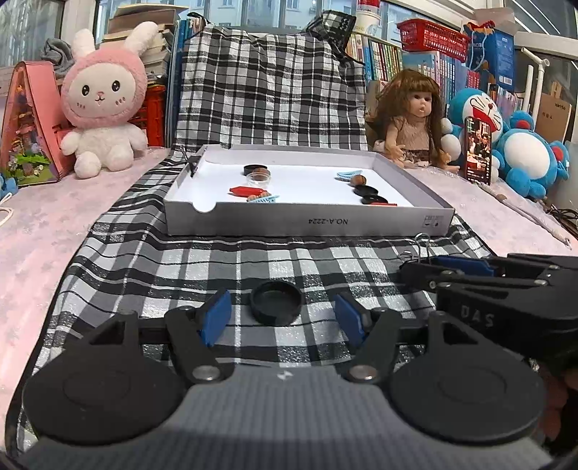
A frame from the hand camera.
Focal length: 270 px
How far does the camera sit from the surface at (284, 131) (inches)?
20 in

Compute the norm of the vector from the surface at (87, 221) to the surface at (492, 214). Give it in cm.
57 cm

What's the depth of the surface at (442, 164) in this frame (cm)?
52 cm

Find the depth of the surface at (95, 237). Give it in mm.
205 mm

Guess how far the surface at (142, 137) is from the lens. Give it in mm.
435 mm

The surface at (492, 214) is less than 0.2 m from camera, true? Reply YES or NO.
NO

